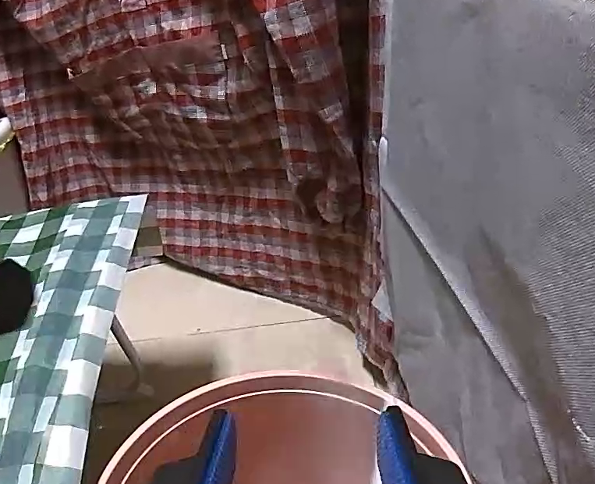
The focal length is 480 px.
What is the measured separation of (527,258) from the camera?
0.654 feet

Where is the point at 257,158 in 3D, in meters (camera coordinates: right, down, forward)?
(-0.056, -0.120, 0.674)

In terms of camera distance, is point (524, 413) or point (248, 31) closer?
point (524, 413)

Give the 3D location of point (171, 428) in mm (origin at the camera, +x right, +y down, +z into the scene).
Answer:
(-91, 131, 317)

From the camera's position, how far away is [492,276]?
0.785ft

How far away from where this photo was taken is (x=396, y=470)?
3.59 inches

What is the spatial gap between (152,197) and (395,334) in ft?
1.833

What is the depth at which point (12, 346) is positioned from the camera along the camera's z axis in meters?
0.332

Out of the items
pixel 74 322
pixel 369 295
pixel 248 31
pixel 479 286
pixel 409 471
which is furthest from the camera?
pixel 369 295

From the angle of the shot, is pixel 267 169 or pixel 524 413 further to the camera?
pixel 267 169

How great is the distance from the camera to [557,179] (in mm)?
169

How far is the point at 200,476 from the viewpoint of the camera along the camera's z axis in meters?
0.088

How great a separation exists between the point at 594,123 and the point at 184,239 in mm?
756

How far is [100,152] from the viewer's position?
2.670 feet

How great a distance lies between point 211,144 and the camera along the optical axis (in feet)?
2.252

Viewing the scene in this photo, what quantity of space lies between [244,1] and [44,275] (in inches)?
13.62

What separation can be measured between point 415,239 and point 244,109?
1.077 feet

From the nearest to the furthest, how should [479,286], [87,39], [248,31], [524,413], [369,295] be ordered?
[524,413] < [479,286] < [248,31] < [369,295] < [87,39]

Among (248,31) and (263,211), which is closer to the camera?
(248,31)

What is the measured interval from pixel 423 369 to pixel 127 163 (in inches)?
25.77

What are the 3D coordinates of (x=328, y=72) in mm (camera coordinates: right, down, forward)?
(29, -162, 435)

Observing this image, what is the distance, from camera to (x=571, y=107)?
0.152m

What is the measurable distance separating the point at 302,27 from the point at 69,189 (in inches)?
24.26
